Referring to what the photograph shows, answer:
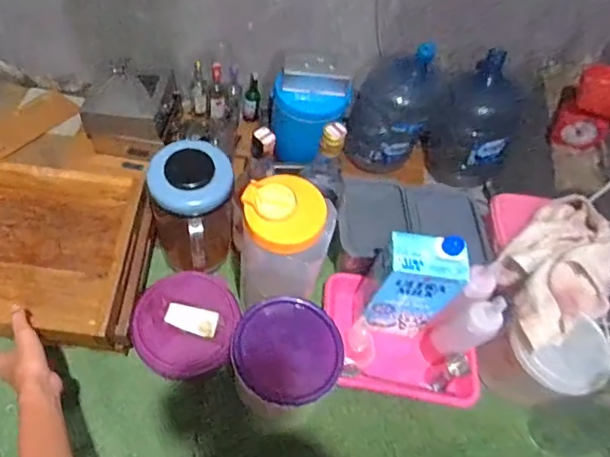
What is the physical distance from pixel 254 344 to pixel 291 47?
140.9 centimetres

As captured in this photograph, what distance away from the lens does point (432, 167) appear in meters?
1.928

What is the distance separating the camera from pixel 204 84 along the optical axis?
1.923 metres

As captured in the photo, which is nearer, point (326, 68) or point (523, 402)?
point (523, 402)

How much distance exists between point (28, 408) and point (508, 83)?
5.917ft

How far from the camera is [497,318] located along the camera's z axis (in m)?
0.659

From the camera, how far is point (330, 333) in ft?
1.931

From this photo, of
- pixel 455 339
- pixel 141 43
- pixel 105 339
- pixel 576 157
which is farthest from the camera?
pixel 141 43

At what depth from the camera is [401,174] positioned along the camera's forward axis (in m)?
1.971

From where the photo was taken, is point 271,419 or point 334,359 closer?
point 334,359

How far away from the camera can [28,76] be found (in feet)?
6.494

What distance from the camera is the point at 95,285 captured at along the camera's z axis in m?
0.636

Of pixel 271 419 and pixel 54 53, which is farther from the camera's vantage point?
pixel 54 53

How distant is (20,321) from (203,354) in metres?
0.232

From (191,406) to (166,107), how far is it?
1463 mm

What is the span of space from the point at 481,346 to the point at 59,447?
23.47 inches

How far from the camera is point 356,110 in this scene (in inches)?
74.79

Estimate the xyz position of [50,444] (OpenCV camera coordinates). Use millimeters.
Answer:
(-245, 209, 412)

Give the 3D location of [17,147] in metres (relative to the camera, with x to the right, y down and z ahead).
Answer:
(-1.258, -0.355, 1.905)

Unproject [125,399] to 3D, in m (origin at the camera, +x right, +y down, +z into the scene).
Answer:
(-0.267, 0.255, 0.660)

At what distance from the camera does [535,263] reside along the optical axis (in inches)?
27.46

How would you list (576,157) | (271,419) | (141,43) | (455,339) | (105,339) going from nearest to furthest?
(105,339), (271,419), (455,339), (576,157), (141,43)

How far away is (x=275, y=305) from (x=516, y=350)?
0.333 meters
